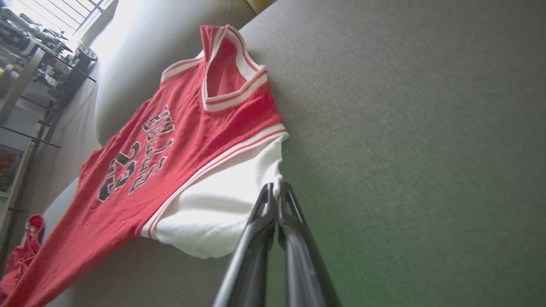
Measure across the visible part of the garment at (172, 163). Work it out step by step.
True size ≈ 35.6 cm
Endpoints: (65, 288), (258, 65)
Size in the image = sqrt((258 - 65)^2 + (288 - 65)^2) = 295 px
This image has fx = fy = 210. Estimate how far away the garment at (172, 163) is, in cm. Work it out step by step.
Depth = focal length * true size / size in the image = 210 * 35.6 / 295 = 25.3 cm
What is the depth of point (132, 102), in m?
0.564
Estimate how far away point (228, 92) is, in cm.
27.2
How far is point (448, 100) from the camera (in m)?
0.164
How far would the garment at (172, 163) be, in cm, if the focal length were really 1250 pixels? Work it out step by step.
Depth = focal length * true size / size in the image = 1250 * 35.6 / 295 = 150.8 cm
